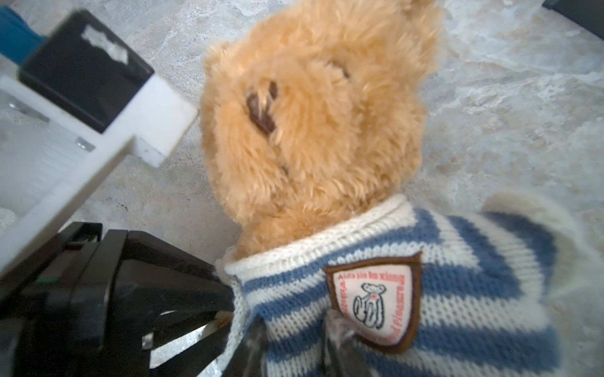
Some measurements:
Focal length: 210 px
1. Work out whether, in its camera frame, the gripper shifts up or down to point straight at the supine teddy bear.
up
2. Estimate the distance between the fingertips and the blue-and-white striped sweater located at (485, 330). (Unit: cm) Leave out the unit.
7.0
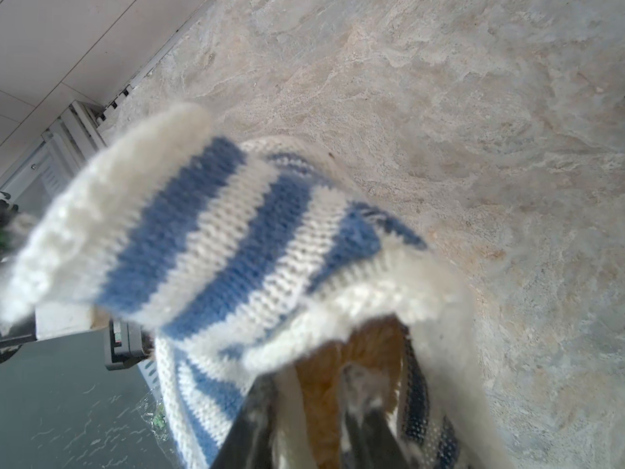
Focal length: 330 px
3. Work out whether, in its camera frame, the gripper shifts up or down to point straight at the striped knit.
up
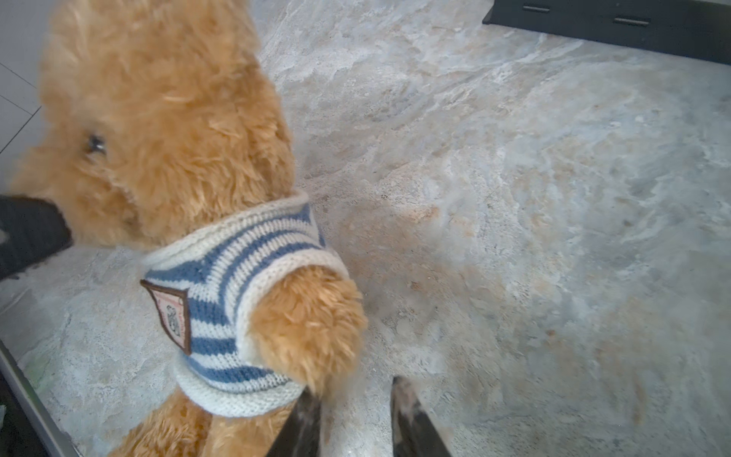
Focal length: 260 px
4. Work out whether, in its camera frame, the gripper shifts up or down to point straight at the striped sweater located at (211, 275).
up
